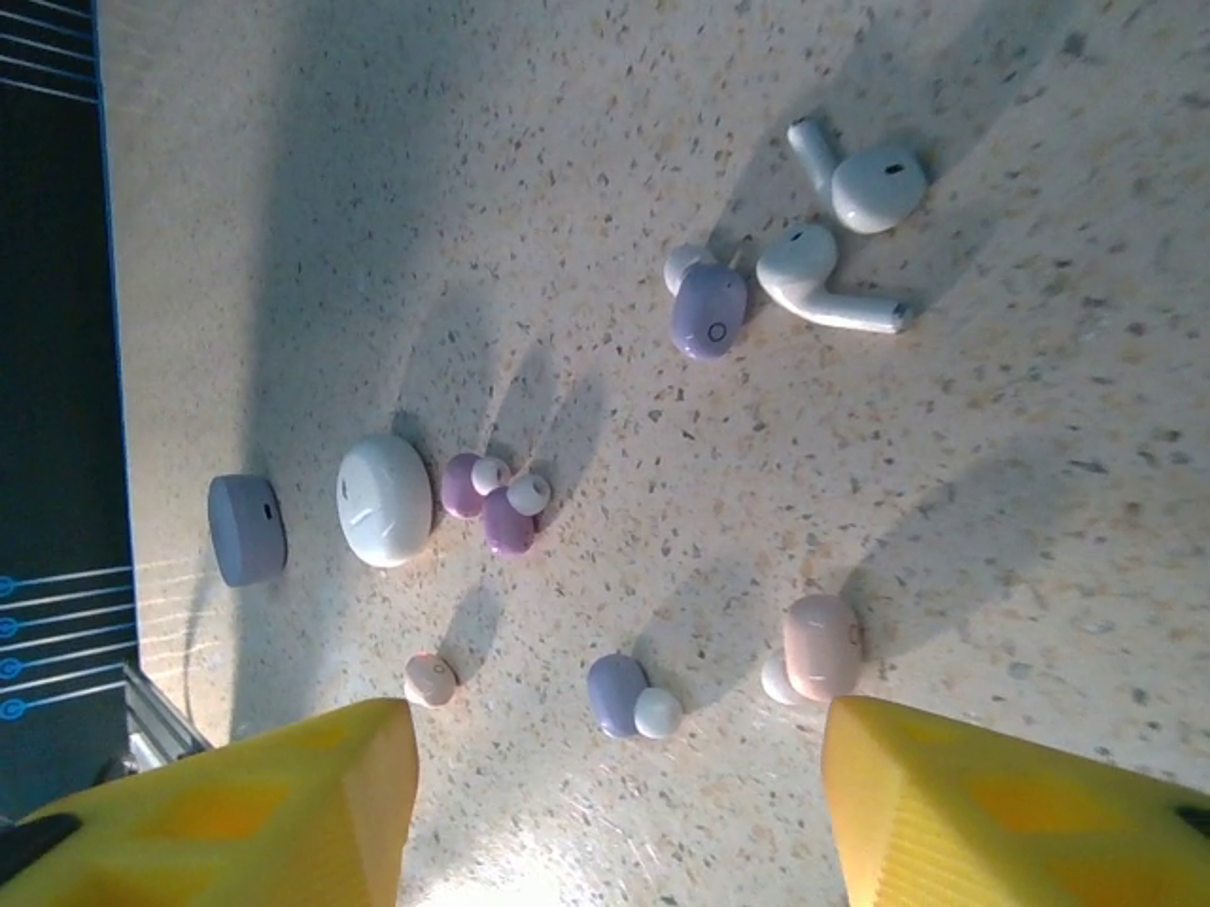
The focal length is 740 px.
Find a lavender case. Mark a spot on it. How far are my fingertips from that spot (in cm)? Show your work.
Where the fingertips would meet: at (618, 735), depth: about 9.3 cm
Lavender case: at (248, 528), depth: about 36.5 cm
Forward = object depth - fingertip depth = 36.5 - 9.3 = 27.2 cm
Right of the fingertips: about -17.9 cm
Down from the fingertips: about -0.1 cm
Total distance = sqrt(forward^2 + right^2 + down^2) = sqrt(27.2^2 + (-17.9)^2 + (-0.1)^2) = 32.6 cm
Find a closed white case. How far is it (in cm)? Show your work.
Position in the image: (382, 499)
Opposite edges: (385, 433), (385, 567)
Apparent size = 567 - 433 = 134 px
Actual size: about 4.9 cm
Distance = focal length * actual size / apparent size = 740 * 4.9 / 134 = 27.1 cm
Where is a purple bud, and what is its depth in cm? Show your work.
Position in the image: (709, 308)
Opposite edges: (686, 355), (729, 268)
Apparent size = sqrt((729 - 686)^2 + (355 - 268)^2) = 97 px
Actual size: about 2.1 cm
Distance = focal length * actual size / apparent size = 740 * 2.1 / 97 = 16.0 cm
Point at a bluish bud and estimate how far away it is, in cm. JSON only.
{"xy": [622, 690], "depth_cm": 19.0}
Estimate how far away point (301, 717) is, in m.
0.381
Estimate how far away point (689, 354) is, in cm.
16.6
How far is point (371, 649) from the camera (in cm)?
31.7
